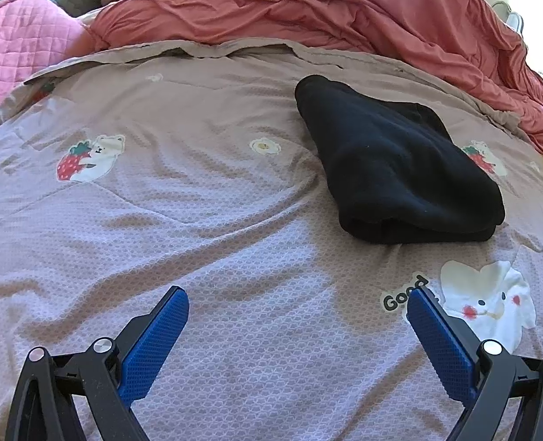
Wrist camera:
How far away does pixel (194, 98) sit from the point where this was shot? (in centimetres)
about 34.9 cm
Which has the larger distance to the camera, pixel (462, 297) or pixel (264, 150)?
pixel (264, 150)
I'm trying to figure out how much farther back pixel (163, 49) is than pixel (232, 139). Any idea? (in centimetres)
about 14.0 cm
Say which is nearer to the lens: pixel (205, 439) or pixel (390, 128).
pixel (205, 439)
Estimate the true distance between pixel (194, 98) and pixel (163, 49). (in centimetres)
about 21.5 cm
How far is pixel (462, 297) from pixel (264, 150)? (in centimetres)
about 24.0 cm
